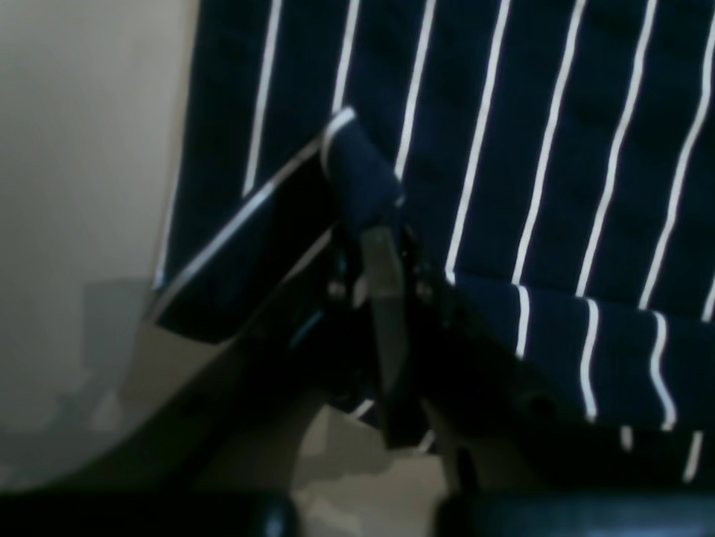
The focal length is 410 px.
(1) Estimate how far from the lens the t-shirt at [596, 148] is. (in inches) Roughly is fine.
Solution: about 6 inches
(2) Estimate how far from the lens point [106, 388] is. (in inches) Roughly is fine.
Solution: about 6 inches
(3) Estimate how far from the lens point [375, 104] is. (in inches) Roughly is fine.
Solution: about 6 inches
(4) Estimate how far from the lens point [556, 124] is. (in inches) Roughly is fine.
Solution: about 6 inches
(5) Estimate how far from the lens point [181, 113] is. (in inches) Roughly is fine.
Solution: about 6 inches
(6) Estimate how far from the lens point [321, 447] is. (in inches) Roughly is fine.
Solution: about 6 inches
